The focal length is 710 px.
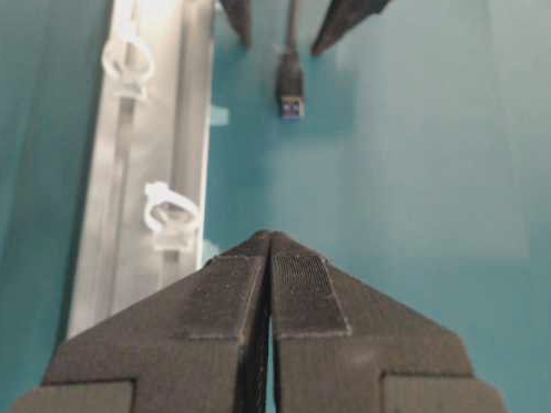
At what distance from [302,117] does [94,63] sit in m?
0.130

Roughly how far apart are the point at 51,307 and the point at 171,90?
13.8cm

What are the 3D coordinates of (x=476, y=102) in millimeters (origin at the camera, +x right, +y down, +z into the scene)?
(131, -68, 460)

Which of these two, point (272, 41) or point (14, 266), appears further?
point (272, 41)

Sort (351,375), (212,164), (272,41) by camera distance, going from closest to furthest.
(351,375), (212,164), (272,41)

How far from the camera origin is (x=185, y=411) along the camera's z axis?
76 mm

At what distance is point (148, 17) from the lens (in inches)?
16.97

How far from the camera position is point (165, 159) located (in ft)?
1.257

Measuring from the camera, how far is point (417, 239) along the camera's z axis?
40.7 centimetres

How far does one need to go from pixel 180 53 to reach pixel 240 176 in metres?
0.084

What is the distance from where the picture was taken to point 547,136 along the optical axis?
1.498ft

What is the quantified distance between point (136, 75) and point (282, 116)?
9.2 cm

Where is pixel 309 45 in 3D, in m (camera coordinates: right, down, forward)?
(0.022, -0.105, 0.460)

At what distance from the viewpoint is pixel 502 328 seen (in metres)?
0.389

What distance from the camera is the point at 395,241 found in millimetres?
404

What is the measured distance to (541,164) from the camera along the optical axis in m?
0.446

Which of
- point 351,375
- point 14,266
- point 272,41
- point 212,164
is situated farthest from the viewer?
point 272,41

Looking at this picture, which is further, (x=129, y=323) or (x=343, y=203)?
(x=343, y=203)

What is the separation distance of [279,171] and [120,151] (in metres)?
0.092

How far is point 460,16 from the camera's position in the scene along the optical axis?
0.494 metres

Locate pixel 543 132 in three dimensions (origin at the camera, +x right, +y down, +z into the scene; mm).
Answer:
(175, -48, 457)

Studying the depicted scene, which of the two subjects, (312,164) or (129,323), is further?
(312,164)

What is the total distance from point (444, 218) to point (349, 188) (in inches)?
2.31
